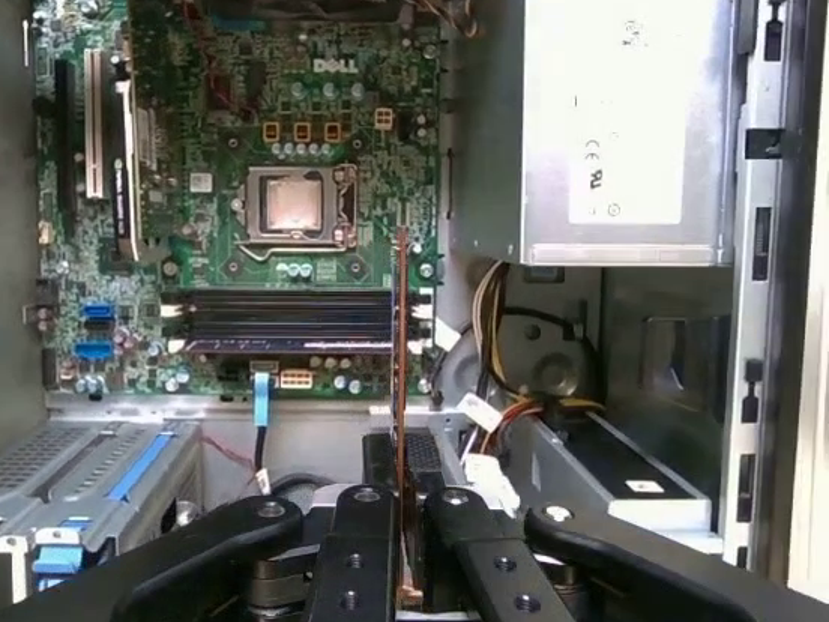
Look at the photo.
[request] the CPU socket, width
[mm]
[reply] ~50 mm
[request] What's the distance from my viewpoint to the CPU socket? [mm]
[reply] ~357 mm
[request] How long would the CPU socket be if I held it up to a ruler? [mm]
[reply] ~72 mm
